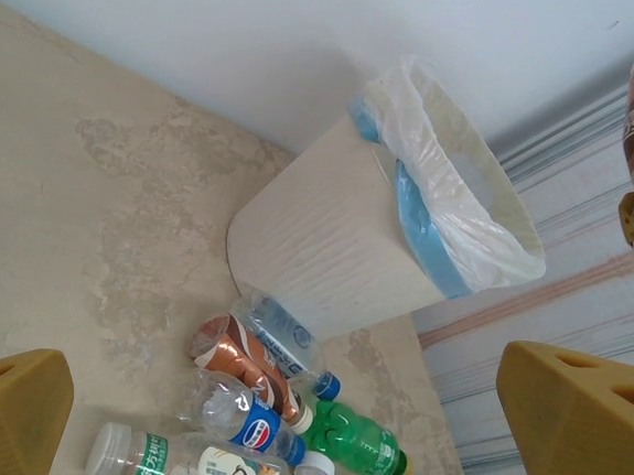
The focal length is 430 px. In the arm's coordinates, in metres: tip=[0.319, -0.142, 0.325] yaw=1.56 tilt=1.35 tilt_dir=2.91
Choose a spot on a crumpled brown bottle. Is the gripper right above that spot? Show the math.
Crumpled brown bottle: pixel (243, 353)
Spot straight below the gripper: below the picture
Offset right in the picture ≈ 0.181 m
Offset up in the picture ≈ 0.159 m
Picture right, in the arm's axes = (cos(yaw), sin(yaw)) = (cos(1.56), sin(1.56)) = (0.011, 1.000)
Picture up, in the arm's axes = (-sin(yaw), cos(yaw)) = (-1.000, 0.011)
Move = offset right × picture right + offset up × picture up = 0.181 × (0.011, 1.000) + 0.159 × (-1.000, 0.011) = (-0.157, 0.183) m
Target = tip + move = (0.319, -0.142) + (-0.157, 0.183) = (0.162, 0.041) m
Distance to move = √((-0.157)² + 0.183²) = 0.241 m
Lined up (within 0.02 m)? 0.241 ≥ 0.02, so no
